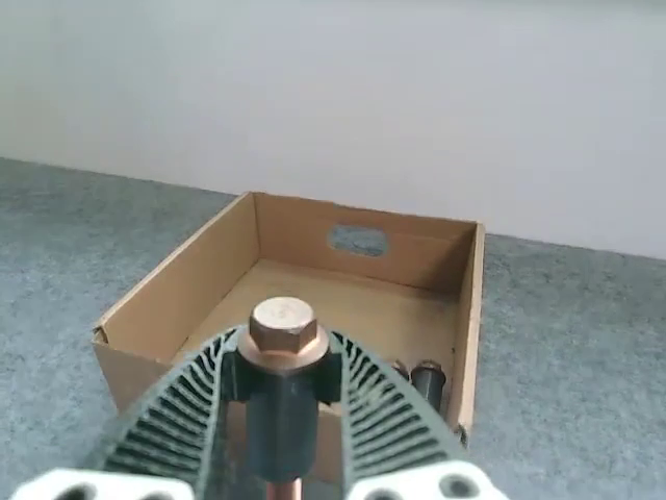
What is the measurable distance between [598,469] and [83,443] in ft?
0.923

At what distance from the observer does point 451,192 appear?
18.19 inches

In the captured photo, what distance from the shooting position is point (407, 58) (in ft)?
1.360

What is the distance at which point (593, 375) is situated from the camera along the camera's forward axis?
0.309 m

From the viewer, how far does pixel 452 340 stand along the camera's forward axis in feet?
1.104

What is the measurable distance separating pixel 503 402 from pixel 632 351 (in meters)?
0.114

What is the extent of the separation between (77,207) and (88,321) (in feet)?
0.729

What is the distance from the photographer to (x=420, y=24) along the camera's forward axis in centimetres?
39.7

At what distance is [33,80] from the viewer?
1.840 ft

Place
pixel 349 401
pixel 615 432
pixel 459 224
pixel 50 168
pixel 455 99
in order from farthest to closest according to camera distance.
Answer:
pixel 50 168, pixel 455 99, pixel 459 224, pixel 615 432, pixel 349 401

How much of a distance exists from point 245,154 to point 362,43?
17.7 cm

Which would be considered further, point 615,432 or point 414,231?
point 414,231

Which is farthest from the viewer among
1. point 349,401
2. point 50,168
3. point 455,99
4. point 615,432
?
point 50,168

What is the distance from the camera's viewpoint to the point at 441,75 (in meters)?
0.412

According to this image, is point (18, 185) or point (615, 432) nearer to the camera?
point (615, 432)

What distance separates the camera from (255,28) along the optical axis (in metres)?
0.445

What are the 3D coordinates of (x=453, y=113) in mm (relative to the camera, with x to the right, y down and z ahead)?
(101, -124, 425)

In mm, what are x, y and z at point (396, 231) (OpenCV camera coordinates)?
(43, -15, 368)

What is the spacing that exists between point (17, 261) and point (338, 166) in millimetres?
312

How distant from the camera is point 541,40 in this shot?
1.225 ft

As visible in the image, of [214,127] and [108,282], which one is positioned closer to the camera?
[108,282]

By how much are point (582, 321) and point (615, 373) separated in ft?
0.182

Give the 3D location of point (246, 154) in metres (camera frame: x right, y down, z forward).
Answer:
(-0.105, -0.105, 0.517)
